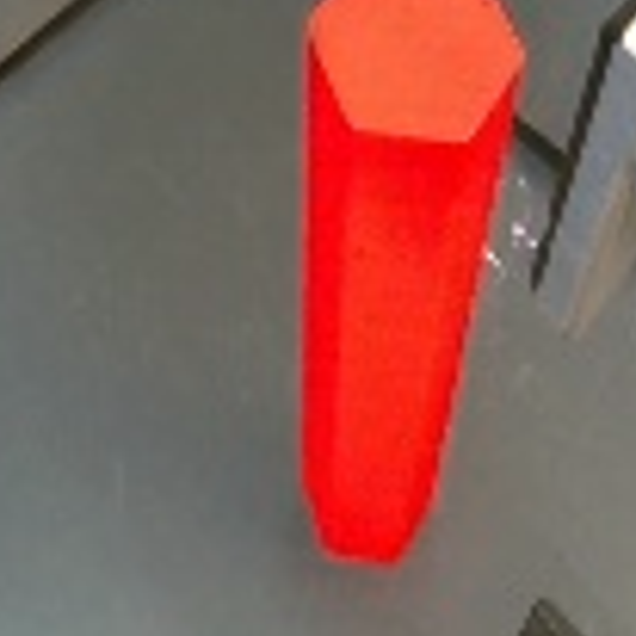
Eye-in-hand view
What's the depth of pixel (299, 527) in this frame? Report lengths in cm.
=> 30.2 cm.
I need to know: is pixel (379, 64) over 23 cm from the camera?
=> Nope.
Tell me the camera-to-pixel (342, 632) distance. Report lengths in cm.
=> 28.9 cm.
